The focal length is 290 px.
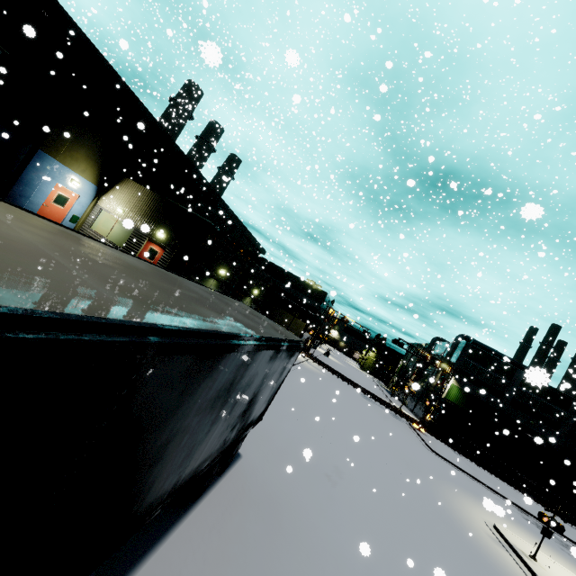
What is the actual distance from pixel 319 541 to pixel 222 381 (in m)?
6.53

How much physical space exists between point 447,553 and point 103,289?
14730 millimetres

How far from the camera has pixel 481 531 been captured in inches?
580

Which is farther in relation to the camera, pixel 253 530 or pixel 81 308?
pixel 253 530

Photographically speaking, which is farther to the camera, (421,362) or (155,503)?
(421,362)

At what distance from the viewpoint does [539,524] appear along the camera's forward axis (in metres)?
24.7

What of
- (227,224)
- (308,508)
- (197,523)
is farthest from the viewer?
(227,224)

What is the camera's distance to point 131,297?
2.32m

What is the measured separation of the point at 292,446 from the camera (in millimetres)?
11594

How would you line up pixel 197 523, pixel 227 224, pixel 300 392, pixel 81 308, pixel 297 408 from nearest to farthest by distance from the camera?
pixel 81 308, pixel 197 523, pixel 297 408, pixel 300 392, pixel 227 224

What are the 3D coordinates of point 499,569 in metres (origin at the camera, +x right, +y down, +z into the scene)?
(8.64, 11.47, 11.74)

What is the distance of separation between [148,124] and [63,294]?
2126cm

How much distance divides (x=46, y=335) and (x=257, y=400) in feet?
19.8

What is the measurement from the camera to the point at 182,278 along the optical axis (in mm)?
6117

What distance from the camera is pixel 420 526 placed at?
11305 mm

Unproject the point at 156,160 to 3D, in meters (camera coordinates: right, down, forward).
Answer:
(-4.98, -4.81, 10.88)

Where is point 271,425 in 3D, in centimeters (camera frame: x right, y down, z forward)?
(-72, 593, 1245)

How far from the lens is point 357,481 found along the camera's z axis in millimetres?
11961

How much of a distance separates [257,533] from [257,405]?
8.72ft

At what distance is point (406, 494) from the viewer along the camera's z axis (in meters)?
13.7

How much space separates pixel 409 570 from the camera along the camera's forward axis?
8258 mm

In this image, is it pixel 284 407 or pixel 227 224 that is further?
pixel 227 224

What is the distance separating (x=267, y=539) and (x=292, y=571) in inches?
29.9
